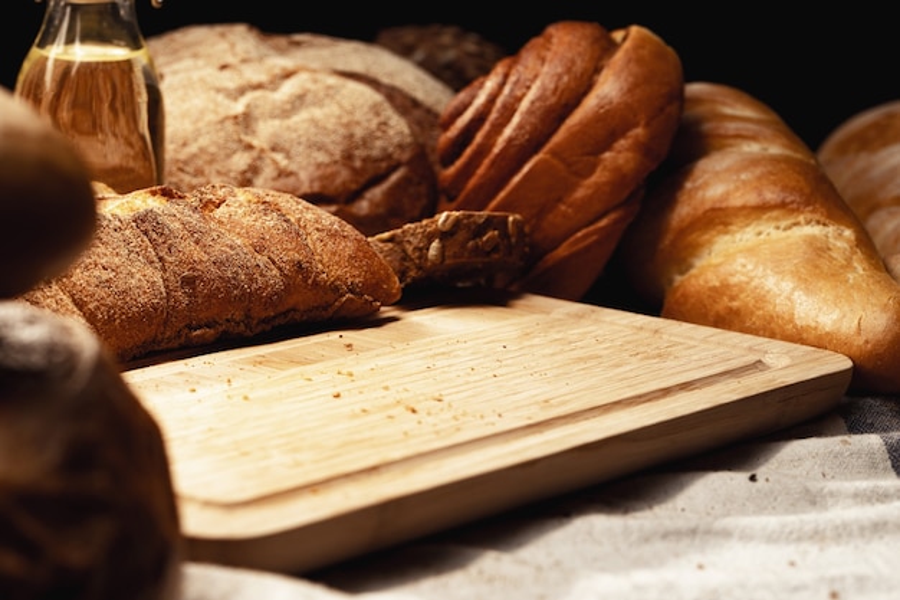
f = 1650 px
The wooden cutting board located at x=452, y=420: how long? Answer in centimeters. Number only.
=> 34.0
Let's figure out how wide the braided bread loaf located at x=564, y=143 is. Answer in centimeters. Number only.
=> 13.7
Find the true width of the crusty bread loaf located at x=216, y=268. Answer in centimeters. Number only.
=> 8.7
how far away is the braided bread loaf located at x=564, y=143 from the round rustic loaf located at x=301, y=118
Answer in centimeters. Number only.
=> 18.7
